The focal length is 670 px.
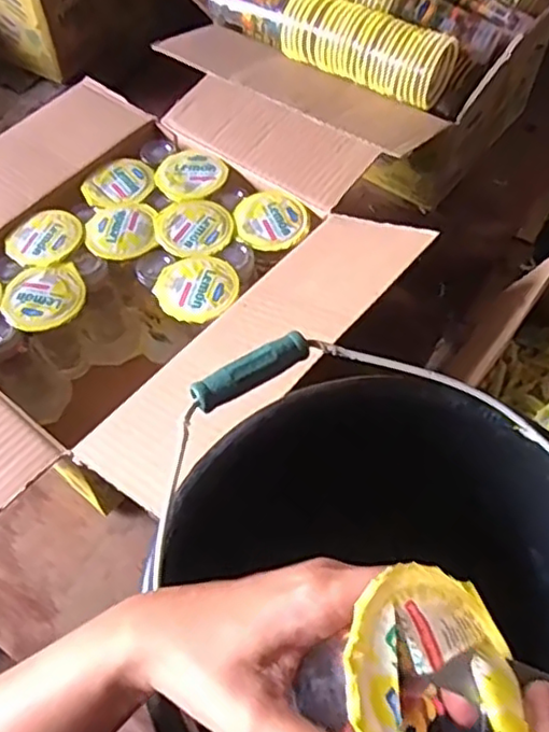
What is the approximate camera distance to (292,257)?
61.3cm

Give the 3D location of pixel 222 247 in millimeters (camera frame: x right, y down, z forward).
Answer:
(-51, -115, 636)

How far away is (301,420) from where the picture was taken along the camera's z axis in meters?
0.429

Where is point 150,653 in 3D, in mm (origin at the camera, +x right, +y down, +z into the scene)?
(-49, 111, 263)

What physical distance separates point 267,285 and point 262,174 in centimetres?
17.7

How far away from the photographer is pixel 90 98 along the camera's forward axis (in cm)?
72.4

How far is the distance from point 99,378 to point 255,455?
33.1 cm

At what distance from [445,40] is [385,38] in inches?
2.39

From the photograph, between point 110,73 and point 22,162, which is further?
point 110,73

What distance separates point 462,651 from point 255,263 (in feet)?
1.472

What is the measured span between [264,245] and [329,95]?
209 mm

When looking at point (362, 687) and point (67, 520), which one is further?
point (67, 520)

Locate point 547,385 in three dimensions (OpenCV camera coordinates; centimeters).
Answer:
(24.1, 1.6, 61.4)

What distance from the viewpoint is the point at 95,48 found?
2.973ft

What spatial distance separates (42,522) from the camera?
62.7 cm

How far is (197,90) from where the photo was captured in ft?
2.387

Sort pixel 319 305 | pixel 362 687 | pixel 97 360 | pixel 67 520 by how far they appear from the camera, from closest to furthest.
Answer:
pixel 362 687, pixel 319 305, pixel 67 520, pixel 97 360

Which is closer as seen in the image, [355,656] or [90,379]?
[355,656]

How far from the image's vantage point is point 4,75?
0.892 m

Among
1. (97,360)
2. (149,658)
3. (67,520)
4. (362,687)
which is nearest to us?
(362,687)

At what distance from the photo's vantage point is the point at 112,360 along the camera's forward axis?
700 mm

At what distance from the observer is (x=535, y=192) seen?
846 millimetres

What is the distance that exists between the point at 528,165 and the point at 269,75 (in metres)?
0.363
